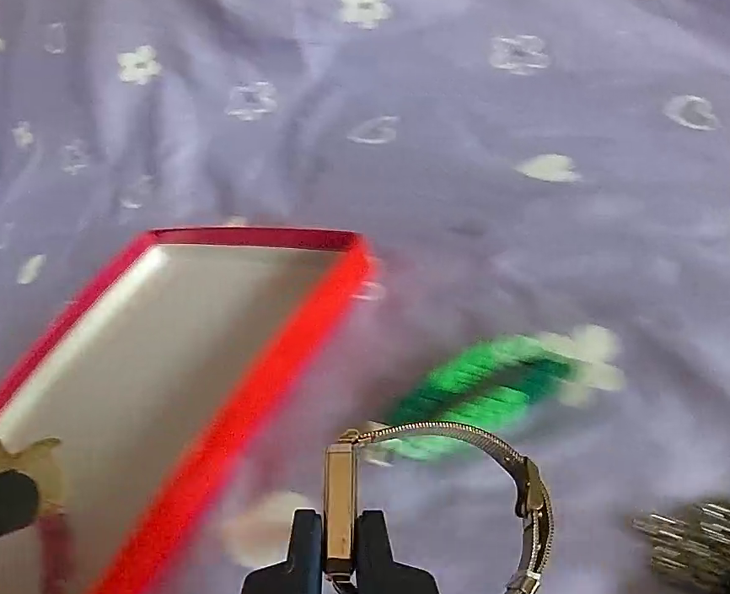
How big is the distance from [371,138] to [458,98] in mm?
79

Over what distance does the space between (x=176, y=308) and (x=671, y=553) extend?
12.61 inches

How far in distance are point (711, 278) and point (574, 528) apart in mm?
142

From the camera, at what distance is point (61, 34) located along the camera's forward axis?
0.471 meters

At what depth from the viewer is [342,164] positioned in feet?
1.259

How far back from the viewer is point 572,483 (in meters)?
0.168

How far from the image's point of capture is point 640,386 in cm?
18.6

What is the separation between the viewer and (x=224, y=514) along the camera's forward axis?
0.201m

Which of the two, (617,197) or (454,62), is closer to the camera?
(617,197)

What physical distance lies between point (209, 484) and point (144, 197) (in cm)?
34.3

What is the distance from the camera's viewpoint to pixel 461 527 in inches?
6.64

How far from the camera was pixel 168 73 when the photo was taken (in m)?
0.473

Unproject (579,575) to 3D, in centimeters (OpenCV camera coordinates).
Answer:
(7.2, 8.7, 14.2)

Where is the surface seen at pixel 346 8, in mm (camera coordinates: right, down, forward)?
(-12, -265, 421)

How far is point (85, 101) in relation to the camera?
19.62 inches

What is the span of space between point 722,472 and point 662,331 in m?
0.069

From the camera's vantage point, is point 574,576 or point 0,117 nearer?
point 574,576

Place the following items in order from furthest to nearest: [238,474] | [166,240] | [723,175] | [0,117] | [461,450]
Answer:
[0,117], [166,240], [723,175], [238,474], [461,450]

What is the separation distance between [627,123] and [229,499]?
0.348 metres

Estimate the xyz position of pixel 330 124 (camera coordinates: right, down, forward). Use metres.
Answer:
(-0.027, -0.147, 0.422)

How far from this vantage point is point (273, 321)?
29.5cm

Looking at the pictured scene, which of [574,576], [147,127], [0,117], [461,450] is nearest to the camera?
[574,576]
